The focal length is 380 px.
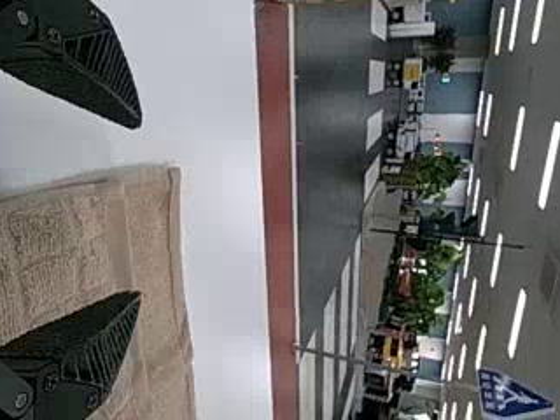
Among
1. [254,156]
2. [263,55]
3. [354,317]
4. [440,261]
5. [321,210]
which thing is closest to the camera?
[254,156]

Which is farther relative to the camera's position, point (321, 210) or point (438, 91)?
point (438, 91)

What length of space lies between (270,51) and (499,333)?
7.391 metres

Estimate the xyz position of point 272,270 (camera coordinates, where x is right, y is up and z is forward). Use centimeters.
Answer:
(-5.9, -46.4, 292.3)

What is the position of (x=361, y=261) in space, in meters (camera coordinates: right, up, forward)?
(1.435, -0.909, 6.665)

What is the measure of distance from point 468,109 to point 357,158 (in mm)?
10140

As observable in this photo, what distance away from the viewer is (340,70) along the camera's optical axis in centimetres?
430.4

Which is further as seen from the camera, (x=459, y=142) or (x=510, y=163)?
(x=459, y=142)

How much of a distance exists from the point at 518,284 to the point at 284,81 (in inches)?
228.31

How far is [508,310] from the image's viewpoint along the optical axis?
6.819 metres

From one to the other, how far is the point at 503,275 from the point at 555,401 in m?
3.516

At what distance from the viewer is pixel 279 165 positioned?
2832mm

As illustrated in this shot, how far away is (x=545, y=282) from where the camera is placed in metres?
4.998

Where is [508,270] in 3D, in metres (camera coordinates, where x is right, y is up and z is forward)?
(4.353, -1.151, 7.116)

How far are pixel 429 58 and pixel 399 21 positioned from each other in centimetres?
600.0

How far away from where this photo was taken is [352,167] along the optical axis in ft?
17.952

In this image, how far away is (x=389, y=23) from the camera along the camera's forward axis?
794.4cm

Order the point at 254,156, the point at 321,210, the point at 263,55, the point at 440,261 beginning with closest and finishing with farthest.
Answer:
the point at 254,156 < the point at 263,55 < the point at 321,210 < the point at 440,261

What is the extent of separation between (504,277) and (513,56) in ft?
16.735

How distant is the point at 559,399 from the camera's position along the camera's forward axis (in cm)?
422.5

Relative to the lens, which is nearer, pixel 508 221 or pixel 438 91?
pixel 508 221

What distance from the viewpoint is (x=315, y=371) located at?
14.441ft

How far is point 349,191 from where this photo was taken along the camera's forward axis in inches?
210.77
